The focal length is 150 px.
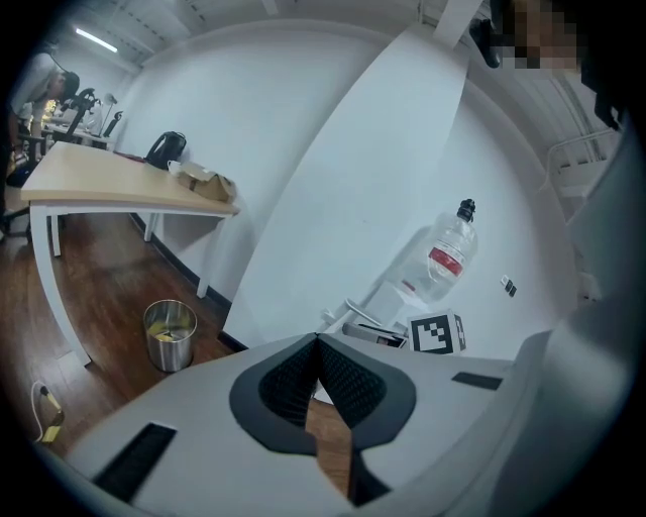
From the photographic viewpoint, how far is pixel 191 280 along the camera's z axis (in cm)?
104.6

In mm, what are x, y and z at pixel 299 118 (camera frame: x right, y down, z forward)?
(-125, -858, 772)

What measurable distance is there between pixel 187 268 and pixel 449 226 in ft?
5.99

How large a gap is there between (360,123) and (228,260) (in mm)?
1124

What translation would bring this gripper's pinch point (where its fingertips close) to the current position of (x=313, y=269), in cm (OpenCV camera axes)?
(-3.3, 1.3, 55.3)

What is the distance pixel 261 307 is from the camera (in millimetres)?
726

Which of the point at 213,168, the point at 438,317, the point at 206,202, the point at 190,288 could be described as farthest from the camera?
the point at 190,288

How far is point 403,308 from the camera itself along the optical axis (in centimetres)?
59.6

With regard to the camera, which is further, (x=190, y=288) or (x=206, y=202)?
(x=190, y=288)

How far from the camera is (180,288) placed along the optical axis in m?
0.93

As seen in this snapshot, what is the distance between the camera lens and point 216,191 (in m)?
0.75

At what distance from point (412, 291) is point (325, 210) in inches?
22.70

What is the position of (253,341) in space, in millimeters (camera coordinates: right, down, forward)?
(-381, 515, 778)

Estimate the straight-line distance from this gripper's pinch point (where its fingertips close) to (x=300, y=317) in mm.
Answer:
663

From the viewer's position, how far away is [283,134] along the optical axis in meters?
0.80

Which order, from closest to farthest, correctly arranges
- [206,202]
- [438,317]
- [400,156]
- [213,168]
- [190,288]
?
[438,317]
[400,156]
[206,202]
[213,168]
[190,288]

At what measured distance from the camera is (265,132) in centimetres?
80.9

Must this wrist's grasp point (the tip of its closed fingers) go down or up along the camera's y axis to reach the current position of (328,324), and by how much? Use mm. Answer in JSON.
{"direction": "down", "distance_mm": 125}

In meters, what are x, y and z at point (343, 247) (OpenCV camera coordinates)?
(0.103, -0.026, 0.635)

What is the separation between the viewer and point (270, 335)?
75.4 cm

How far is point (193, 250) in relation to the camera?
3.313 feet

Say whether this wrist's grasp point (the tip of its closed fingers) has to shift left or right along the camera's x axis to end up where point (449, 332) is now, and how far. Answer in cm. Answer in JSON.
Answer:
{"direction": "right", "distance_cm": 16.2}

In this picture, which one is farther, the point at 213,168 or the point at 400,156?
the point at 213,168

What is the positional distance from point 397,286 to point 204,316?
1.26 metres

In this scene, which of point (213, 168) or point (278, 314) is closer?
point (278, 314)

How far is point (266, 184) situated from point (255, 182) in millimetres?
81

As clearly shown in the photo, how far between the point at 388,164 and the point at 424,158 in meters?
0.19
